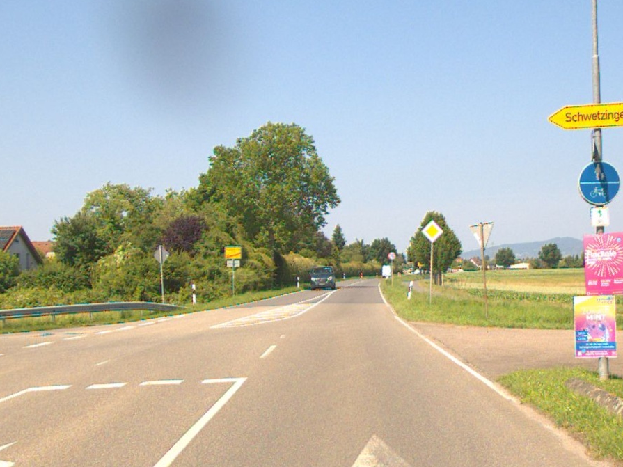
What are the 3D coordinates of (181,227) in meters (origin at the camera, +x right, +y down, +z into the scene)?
(-9.18, -0.35, 80.51)

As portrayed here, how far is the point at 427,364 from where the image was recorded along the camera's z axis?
17.4 m

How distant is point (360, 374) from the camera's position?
631 inches

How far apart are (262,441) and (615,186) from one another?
7948 mm

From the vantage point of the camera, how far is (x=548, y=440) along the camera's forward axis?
9.63 metres

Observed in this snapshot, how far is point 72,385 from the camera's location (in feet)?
52.5

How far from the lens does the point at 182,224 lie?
3149 inches

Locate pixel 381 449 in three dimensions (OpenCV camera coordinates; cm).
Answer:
(59, 173, 939)

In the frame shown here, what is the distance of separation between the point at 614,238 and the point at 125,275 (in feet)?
191

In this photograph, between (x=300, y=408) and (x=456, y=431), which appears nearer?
(x=456, y=431)

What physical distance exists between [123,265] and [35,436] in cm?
6287

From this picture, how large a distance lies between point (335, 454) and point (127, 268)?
213ft

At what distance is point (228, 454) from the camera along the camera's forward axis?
9285 mm

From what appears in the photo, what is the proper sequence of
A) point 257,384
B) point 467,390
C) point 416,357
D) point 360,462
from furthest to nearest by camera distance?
point 416,357, point 257,384, point 467,390, point 360,462

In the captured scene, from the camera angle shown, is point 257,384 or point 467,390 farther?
point 257,384

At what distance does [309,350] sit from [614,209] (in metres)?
7.21

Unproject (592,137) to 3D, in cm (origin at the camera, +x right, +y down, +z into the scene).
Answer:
(399, -131, 1577)

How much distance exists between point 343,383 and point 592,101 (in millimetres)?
5329

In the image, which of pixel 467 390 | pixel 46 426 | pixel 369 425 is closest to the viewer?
pixel 369 425

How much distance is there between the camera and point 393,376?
51.6 feet

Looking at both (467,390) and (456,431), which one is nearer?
(456,431)

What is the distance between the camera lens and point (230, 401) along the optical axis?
515 inches

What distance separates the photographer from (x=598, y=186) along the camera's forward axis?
53.0 feet
